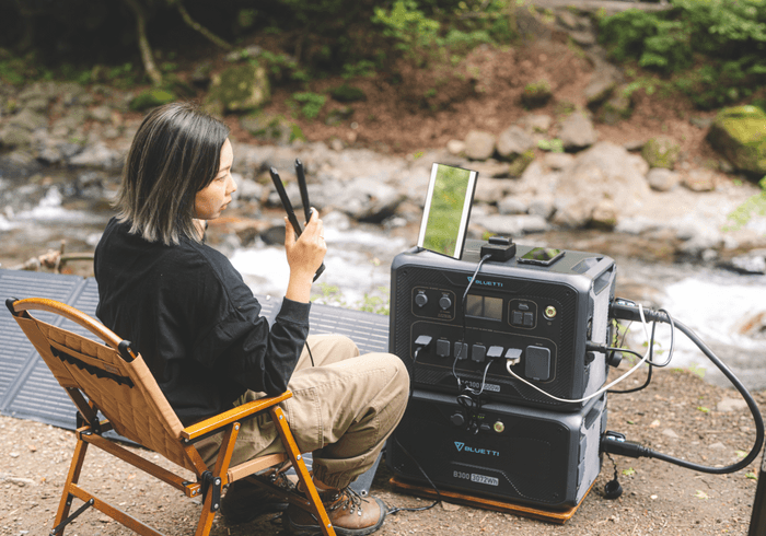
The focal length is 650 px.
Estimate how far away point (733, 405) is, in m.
3.56
